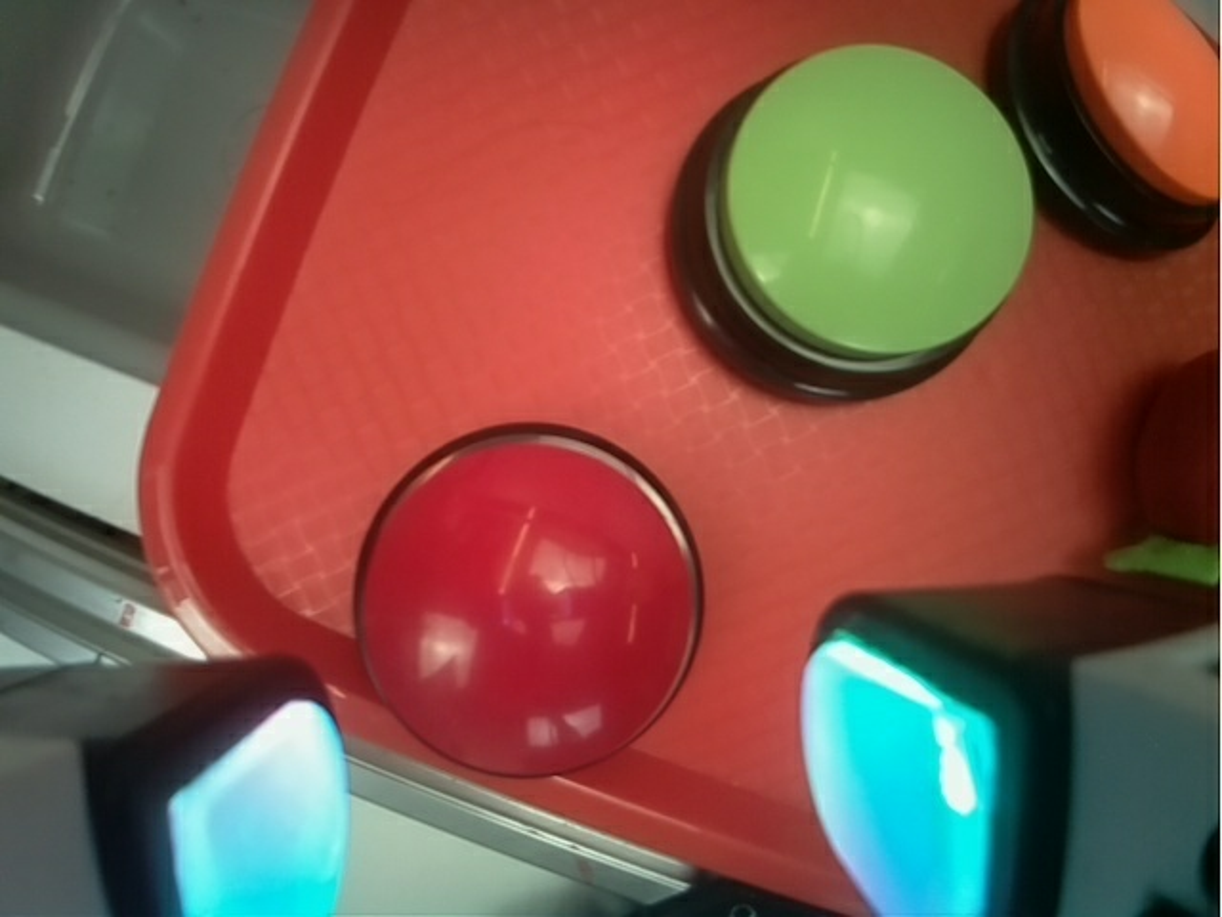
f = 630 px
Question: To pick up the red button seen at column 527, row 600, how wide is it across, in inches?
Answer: Around 2.9 inches.

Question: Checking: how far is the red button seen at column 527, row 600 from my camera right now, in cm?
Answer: Around 12.9 centimeters.

